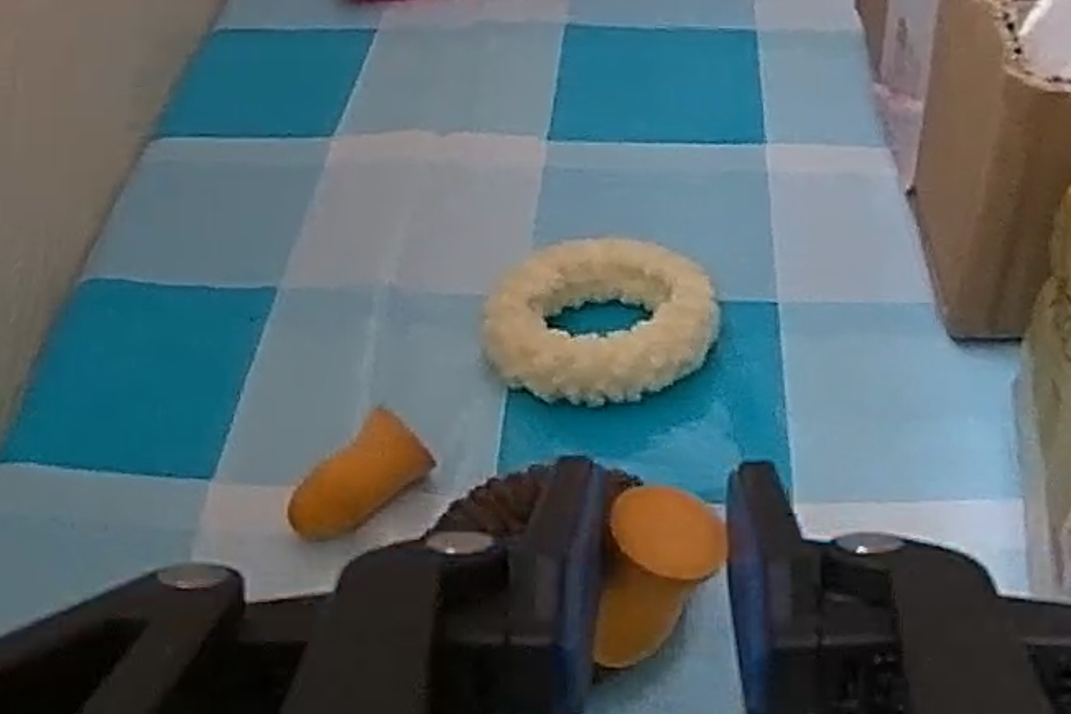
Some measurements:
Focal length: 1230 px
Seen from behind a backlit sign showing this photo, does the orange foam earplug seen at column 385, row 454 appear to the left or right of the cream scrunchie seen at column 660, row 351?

right

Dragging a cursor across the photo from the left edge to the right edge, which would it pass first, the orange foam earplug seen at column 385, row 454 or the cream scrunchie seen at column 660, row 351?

the orange foam earplug

